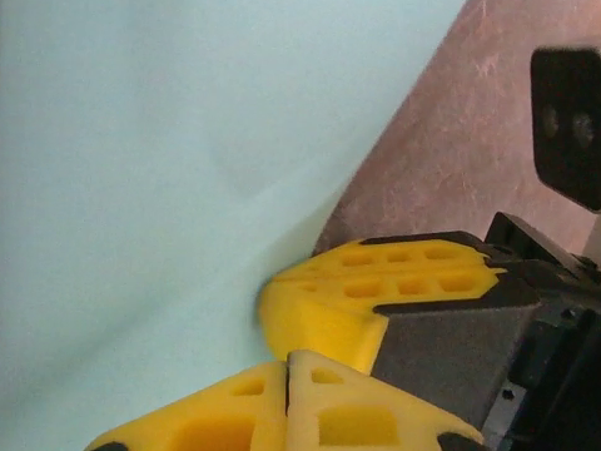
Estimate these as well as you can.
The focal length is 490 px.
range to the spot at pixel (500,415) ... 13.4 cm
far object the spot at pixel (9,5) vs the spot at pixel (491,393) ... the spot at pixel (491,393)
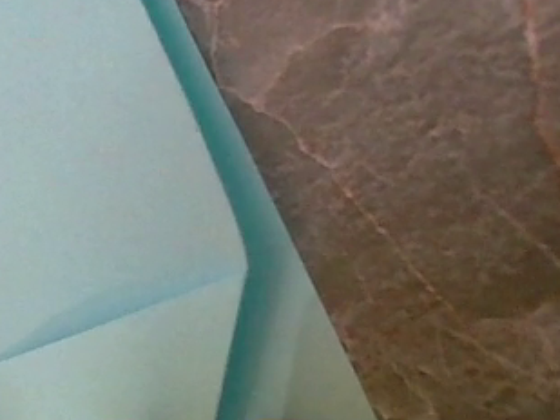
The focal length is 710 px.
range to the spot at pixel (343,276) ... 8.0 cm
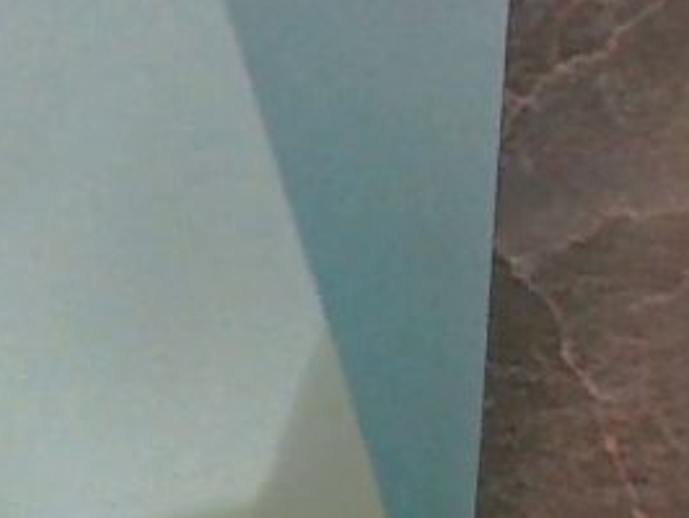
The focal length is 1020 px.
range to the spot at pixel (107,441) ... 7.8 cm
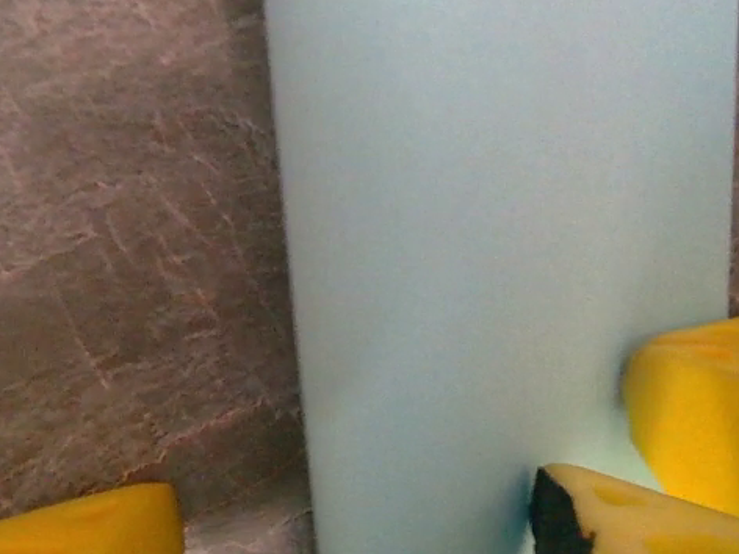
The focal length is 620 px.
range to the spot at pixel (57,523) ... 7.2 cm
